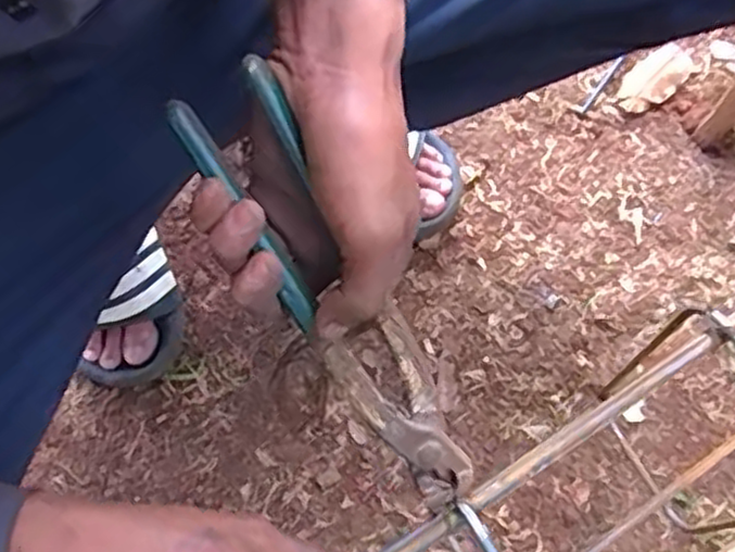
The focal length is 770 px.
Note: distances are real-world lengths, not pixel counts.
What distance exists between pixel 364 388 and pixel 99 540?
0.127 metres

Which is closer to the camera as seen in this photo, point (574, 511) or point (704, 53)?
point (574, 511)

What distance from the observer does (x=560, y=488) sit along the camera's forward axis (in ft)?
2.165

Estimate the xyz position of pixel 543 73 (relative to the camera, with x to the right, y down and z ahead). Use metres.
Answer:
(0.124, -0.143, 0.545)

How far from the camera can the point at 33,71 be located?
414 millimetres

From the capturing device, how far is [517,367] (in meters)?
0.691

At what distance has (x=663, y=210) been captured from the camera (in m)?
0.738

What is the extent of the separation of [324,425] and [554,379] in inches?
8.23

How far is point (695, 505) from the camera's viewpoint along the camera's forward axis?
2.171ft

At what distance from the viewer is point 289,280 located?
34.0 centimetres

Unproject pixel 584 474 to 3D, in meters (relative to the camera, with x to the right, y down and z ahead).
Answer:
(0.187, 0.171, 0.663)

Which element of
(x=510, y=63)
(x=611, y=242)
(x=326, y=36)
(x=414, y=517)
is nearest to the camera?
(x=326, y=36)

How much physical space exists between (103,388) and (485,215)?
0.390m

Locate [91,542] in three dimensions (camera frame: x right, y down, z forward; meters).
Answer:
(-0.105, 0.102, 0.294)

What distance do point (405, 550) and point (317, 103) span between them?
21.7 centimetres

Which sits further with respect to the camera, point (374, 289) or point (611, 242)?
point (611, 242)

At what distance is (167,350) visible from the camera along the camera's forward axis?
0.695 metres

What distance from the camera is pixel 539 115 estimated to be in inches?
30.46

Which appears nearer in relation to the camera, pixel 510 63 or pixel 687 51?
pixel 510 63

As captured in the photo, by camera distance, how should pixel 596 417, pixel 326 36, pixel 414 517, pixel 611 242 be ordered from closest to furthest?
pixel 326 36, pixel 596 417, pixel 414 517, pixel 611 242

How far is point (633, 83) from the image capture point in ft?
2.555

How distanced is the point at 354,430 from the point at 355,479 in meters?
0.042

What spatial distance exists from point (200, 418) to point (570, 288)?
35.6 centimetres
